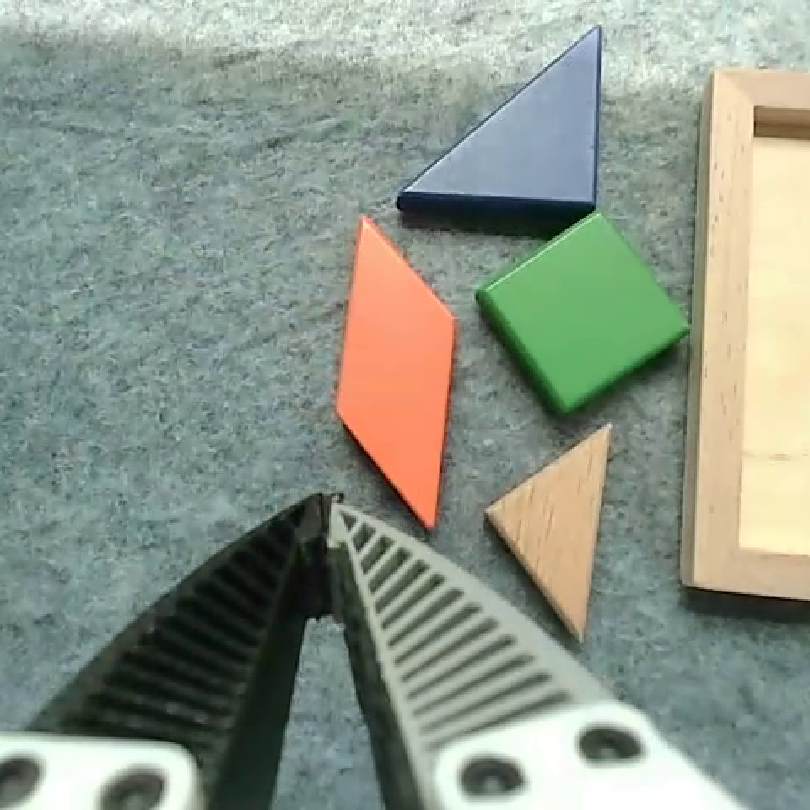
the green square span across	37 millimeters
